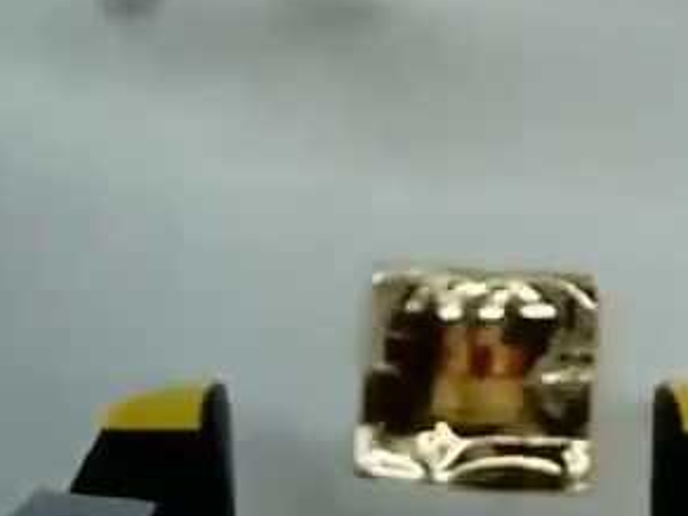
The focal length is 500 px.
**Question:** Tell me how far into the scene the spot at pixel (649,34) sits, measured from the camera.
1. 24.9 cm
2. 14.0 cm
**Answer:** 2

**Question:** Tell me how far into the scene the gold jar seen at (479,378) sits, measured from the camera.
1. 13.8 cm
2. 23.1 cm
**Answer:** 1

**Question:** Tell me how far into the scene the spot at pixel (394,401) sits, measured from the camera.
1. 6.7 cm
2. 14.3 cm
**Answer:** 2

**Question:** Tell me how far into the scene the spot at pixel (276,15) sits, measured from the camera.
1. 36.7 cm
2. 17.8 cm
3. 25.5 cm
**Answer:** 2

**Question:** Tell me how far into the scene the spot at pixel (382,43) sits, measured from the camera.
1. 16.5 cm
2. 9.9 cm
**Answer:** 1

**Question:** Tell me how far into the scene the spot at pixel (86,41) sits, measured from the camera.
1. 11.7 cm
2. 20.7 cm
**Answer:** 2

